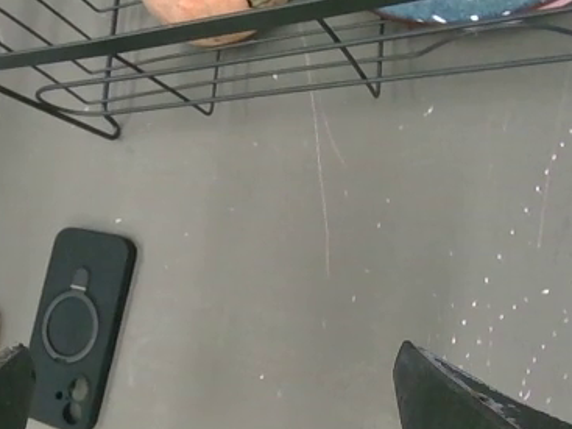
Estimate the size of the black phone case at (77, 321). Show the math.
True span ≈ 15.0 cm
Edge pixels: (53, 426), (99, 232)
Span in the image = √((99 - 53)² + (426 - 232)²) = 199 px
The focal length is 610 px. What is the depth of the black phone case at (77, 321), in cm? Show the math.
Distance = focal length × true span / span in the image = 610 × 15.0 / 199 = 46.0 cm
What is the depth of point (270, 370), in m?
0.40
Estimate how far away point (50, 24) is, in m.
0.55
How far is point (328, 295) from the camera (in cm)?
39.0
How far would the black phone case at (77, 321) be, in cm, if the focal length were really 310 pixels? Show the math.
Distance = focal length × true span / span in the image = 310 × 15.0 / 199 = 23.4 cm
